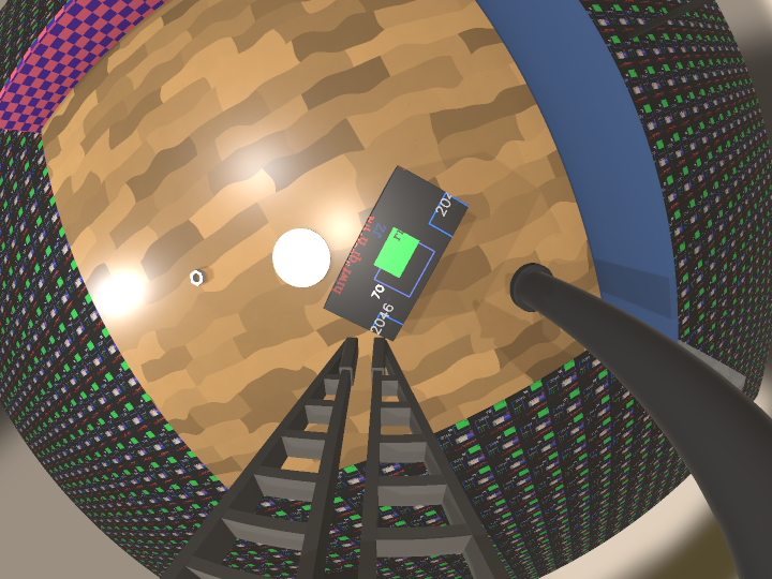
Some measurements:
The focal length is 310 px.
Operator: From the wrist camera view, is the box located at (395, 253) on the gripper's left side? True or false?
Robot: False.
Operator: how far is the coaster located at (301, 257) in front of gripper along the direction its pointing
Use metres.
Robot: 0.367 metres.
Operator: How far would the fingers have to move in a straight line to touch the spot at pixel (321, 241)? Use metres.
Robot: 0.387 metres.
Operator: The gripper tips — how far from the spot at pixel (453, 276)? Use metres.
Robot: 0.414 metres.
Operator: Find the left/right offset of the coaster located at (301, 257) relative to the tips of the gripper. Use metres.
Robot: Left: 0.133 metres.
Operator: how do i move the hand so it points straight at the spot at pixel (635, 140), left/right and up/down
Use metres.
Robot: Right: 0.349 metres, up: 0.156 metres.
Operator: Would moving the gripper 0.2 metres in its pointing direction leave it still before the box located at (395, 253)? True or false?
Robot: True.
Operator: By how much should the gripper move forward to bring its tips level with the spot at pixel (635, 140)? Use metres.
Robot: 0.236 metres.
